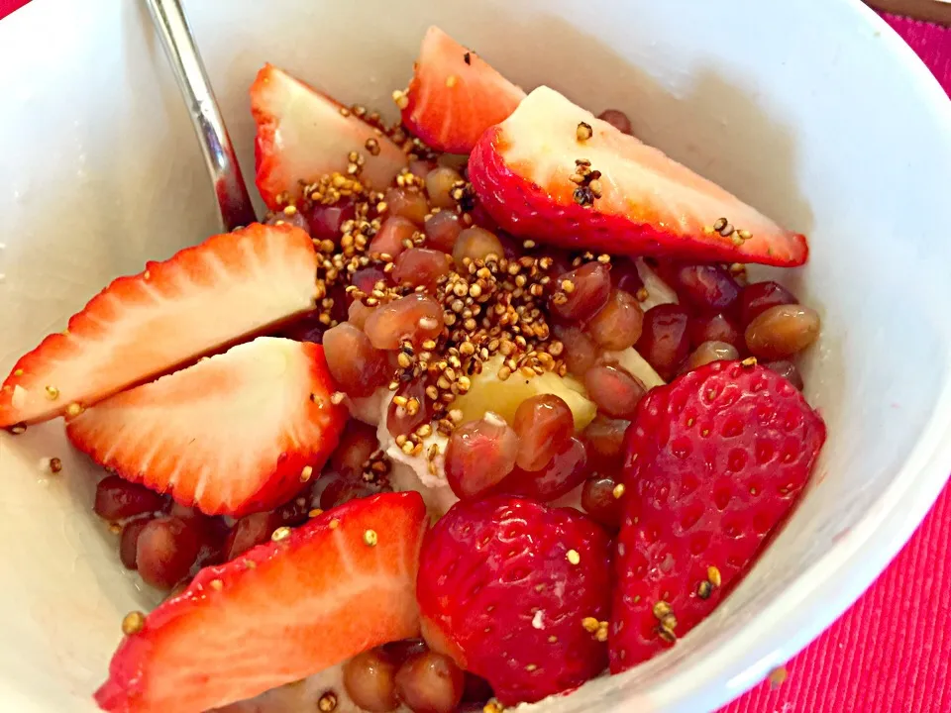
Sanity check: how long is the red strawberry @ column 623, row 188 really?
around 3.8 cm
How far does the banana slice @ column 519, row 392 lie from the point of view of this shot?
13.0 cm, roughly.
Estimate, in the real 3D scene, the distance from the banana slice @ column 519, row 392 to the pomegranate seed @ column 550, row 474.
About 1.0 cm.
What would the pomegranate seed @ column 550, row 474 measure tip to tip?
It comes to about 1.0 cm.
